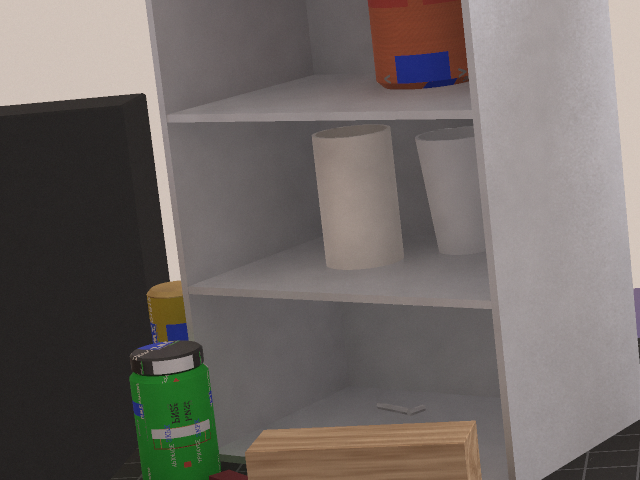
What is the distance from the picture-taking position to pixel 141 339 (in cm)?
350.6

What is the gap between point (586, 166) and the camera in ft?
5.618

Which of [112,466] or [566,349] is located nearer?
[566,349]

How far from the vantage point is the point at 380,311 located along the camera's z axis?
76.44 inches

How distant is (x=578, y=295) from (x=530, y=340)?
0.265 ft

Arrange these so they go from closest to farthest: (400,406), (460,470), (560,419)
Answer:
(460,470)
(560,419)
(400,406)

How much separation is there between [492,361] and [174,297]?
0.939 ft

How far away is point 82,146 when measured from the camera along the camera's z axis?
345.5 cm

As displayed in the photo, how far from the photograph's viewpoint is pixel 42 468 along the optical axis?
11.764 feet

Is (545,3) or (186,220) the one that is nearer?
(545,3)

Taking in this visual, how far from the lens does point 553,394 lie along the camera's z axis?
1678 millimetres

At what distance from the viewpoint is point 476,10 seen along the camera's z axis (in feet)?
5.165

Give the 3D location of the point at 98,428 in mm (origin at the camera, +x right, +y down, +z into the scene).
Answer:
(-370, 315, 3553)

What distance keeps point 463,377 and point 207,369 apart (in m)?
0.272

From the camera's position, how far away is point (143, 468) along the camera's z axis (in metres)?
1.751

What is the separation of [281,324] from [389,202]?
18.2 centimetres

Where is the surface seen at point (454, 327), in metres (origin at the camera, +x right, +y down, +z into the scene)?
(0.120, 0.078, 1.897)

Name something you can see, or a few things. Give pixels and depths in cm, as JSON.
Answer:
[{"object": "mug", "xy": [358, 196], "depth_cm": 176.8}, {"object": "jar", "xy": [174, 412], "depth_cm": 172.3}]
